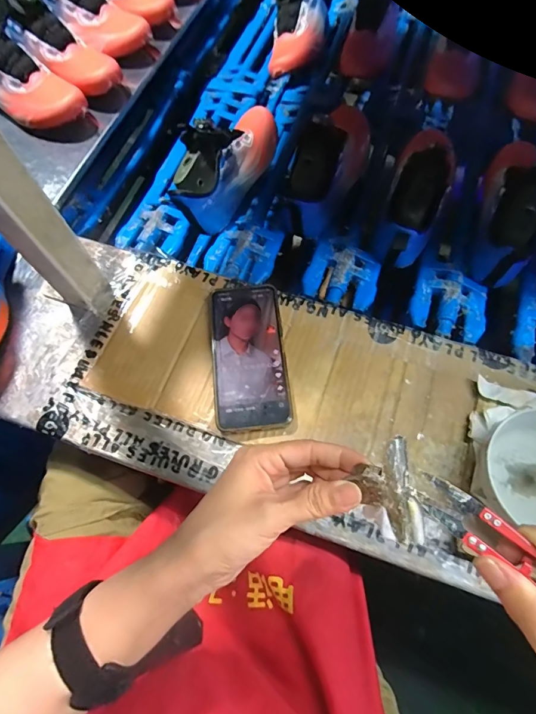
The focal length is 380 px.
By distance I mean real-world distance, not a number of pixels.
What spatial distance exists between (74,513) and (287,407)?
27.8cm

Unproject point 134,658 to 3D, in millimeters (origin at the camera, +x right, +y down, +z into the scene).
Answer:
(-83, 187, 232)

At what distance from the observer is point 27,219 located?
0.321 meters

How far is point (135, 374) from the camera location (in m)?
0.407

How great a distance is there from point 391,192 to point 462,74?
1.075 feet

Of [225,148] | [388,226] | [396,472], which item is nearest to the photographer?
[396,472]

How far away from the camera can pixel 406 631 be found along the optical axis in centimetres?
96.0

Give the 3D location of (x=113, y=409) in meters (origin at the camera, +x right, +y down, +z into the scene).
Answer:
(-0.165, 0.056, 0.401)

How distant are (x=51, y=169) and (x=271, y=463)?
0.548 metres

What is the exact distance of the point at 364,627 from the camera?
0.367 meters

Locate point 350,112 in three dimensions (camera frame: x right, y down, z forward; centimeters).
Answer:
(12.1, -35.8, 55.1)

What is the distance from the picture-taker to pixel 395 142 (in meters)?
0.580

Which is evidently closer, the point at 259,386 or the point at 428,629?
the point at 259,386

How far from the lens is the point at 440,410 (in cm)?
38.5

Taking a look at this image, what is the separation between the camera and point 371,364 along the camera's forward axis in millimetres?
407

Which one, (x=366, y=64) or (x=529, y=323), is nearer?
(x=529, y=323)

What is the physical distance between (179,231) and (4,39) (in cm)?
33.6

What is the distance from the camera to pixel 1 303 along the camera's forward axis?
0.440m

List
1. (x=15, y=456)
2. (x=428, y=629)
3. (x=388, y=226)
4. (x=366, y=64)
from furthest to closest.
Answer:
(x=428, y=629) → (x=15, y=456) → (x=366, y=64) → (x=388, y=226)

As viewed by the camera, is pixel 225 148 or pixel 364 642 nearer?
pixel 364 642

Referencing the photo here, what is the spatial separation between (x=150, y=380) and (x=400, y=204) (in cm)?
36.3

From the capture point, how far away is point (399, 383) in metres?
0.398

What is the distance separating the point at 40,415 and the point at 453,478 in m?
0.426
